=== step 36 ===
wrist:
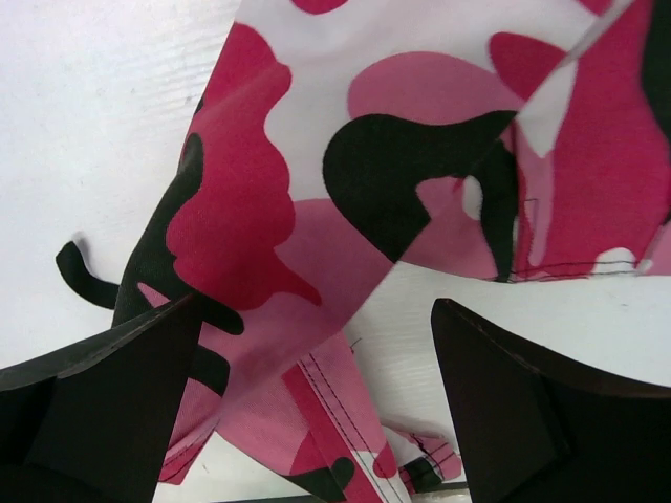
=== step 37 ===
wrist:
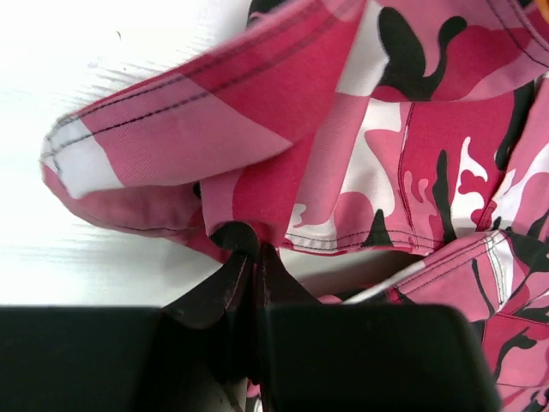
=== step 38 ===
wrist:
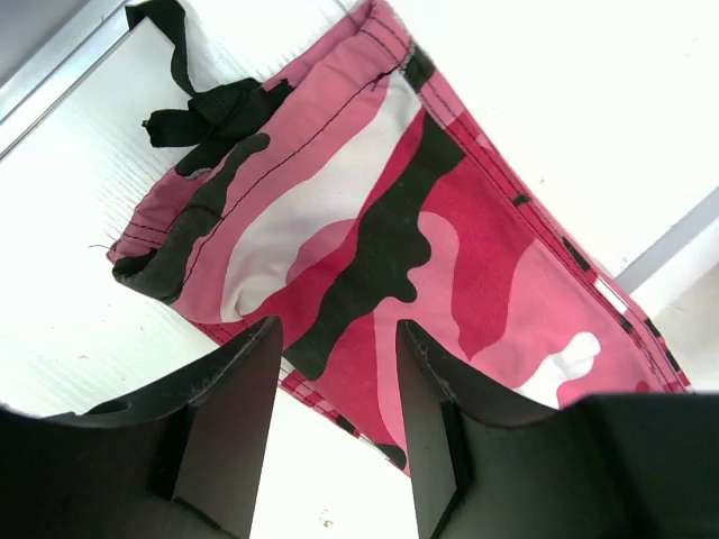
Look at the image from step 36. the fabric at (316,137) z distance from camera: 13.9 cm.
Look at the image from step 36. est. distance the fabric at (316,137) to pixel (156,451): 10.7 cm.
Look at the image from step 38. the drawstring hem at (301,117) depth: 21.2 cm.
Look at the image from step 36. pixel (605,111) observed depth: 18.2 cm.
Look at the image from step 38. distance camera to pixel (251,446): 11.0 cm.
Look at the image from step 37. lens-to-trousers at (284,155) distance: 13.0 cm.
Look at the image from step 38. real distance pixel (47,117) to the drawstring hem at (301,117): 11.7 cm.
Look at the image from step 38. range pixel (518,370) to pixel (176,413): 24.8 cm.
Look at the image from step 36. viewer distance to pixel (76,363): 8.4 cm.
